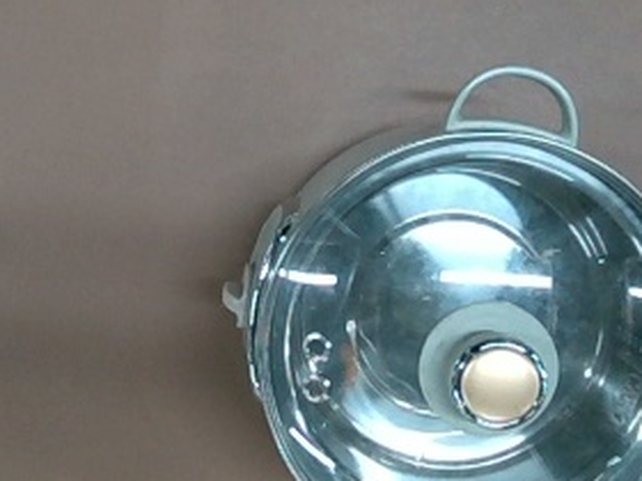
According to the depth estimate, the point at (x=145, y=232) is 0.605m from the camera.
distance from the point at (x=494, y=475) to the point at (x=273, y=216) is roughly 0.212m
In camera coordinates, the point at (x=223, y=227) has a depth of 0.605m.
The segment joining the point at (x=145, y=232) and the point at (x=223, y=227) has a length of 0.054m.
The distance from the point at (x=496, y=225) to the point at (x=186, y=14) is 0.247m.
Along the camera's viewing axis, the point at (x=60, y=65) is 0.590m out.
